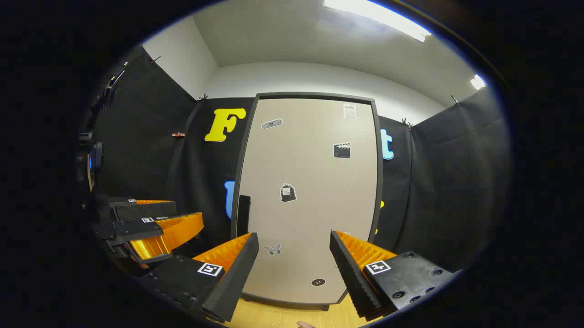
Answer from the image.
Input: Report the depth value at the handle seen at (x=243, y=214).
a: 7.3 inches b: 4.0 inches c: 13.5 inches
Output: c
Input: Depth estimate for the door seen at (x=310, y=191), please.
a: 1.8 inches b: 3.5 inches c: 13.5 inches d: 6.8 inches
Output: c
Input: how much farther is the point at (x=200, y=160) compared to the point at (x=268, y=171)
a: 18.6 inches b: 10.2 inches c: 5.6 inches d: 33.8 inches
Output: a
